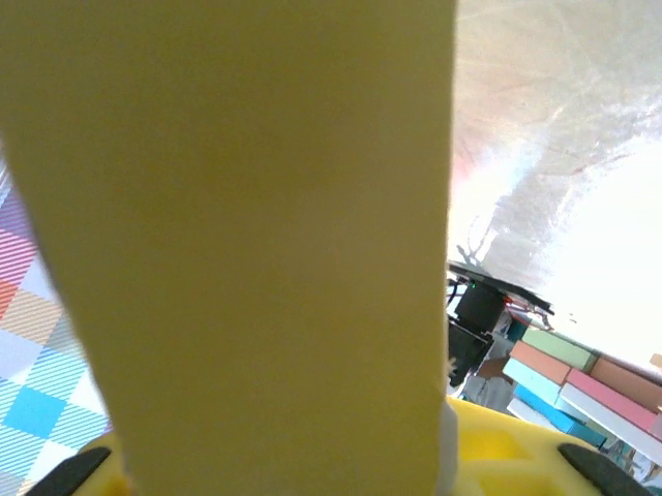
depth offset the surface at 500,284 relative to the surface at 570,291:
17.6 cm
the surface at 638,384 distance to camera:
63.3 cm
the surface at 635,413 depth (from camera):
61.2 cm
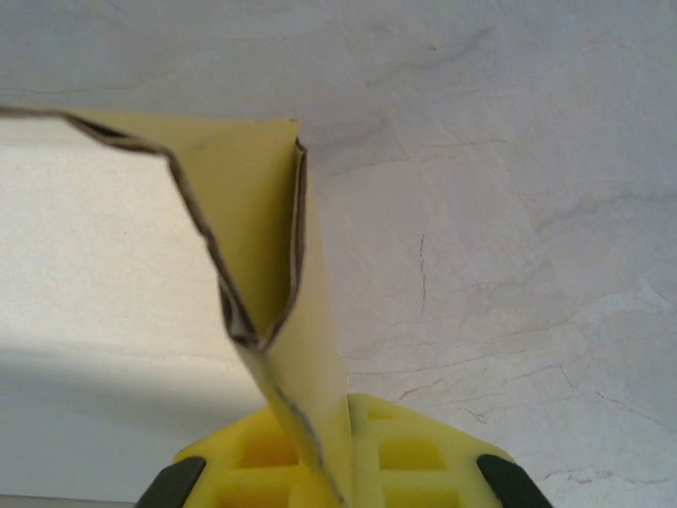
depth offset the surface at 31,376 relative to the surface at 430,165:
-6.7 cm
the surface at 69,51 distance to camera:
18.4 cm
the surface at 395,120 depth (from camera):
23.3 cm
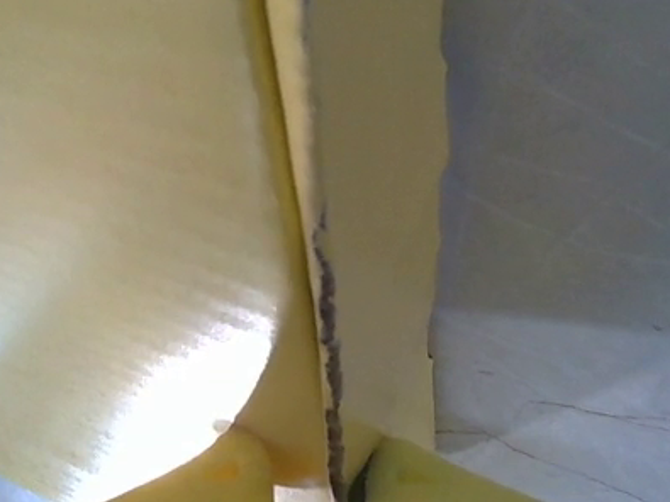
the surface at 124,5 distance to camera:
7.4 cm
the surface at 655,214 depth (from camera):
7.8 cm
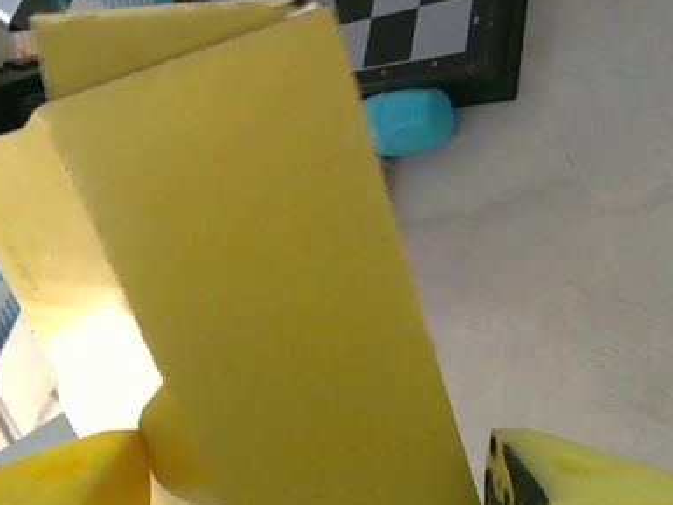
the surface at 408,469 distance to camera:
8.6 cm
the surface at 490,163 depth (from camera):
44.5 cm
